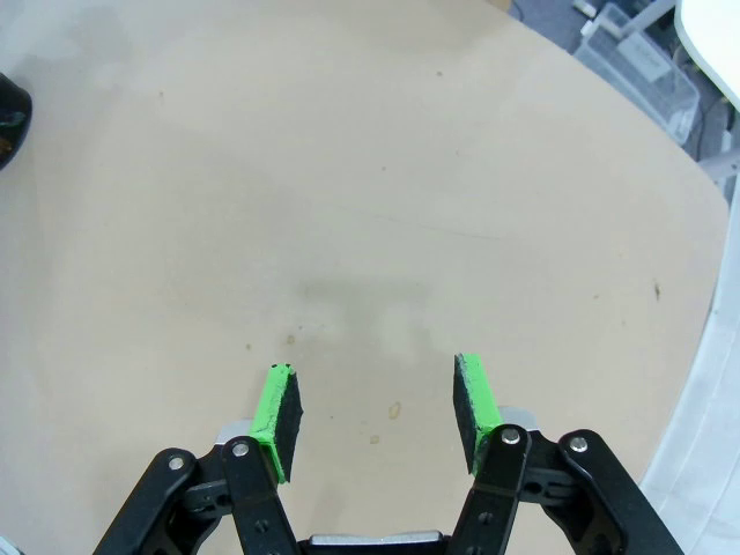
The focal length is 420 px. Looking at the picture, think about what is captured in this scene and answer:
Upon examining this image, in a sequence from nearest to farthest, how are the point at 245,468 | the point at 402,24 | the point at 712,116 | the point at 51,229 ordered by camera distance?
1. the point at 245,468
2. the point at 51,229
3. the point at 402,24
4. the point at 712,116

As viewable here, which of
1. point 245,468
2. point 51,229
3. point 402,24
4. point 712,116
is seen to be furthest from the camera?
point 712,116

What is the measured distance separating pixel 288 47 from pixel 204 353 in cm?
21.3

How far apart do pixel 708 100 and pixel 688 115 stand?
40.2cm

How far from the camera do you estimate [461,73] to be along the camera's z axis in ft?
0.887

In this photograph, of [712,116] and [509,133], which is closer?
[509,133]

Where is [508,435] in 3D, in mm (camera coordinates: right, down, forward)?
(34, 37, 95)

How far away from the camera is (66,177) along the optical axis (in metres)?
0.235

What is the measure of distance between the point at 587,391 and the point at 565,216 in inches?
4.99

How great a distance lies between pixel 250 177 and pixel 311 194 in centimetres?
4.1

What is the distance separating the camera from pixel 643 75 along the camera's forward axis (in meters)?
1.283

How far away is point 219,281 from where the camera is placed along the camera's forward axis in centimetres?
24.5

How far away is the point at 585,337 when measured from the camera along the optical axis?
271 mm

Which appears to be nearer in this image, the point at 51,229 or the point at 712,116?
the point at 51,229

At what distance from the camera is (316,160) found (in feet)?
0.838

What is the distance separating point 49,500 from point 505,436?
328 mm

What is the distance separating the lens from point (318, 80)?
258 millimetres

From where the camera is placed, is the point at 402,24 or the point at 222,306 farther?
the point at 402,24

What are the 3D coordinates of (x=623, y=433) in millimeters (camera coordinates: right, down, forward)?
(197, 115, 273)

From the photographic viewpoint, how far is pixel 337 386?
0.819ft

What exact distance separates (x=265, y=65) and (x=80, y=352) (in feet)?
0.759

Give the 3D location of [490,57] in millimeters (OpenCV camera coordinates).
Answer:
(90, -171, 274)

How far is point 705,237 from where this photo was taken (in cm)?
29.3
